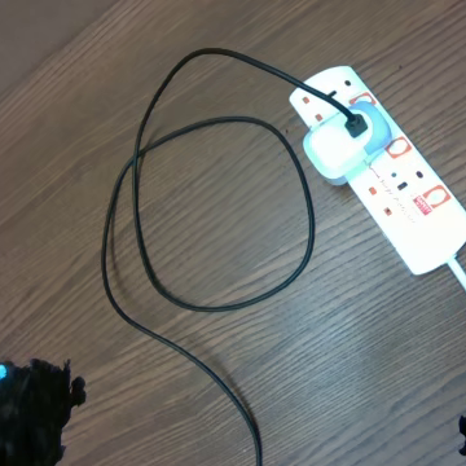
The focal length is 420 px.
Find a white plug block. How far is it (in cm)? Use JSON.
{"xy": [421, 215], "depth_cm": 35.0}
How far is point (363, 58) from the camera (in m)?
0.412
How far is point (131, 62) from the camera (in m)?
0.491
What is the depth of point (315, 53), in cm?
42.7
